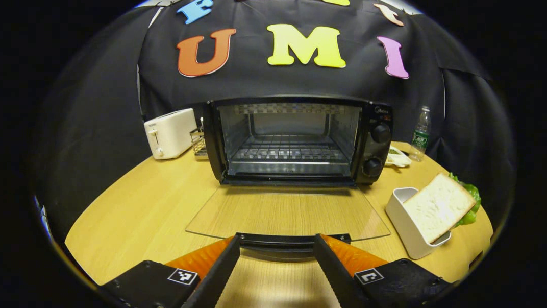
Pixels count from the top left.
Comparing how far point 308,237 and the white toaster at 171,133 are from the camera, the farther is the white toaster at 171,133.
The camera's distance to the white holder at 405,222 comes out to 15.2 cm.
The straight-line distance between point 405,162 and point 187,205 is 55.7 cm.
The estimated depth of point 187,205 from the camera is 26.0 cm.
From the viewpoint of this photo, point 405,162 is 35.4 cm away.
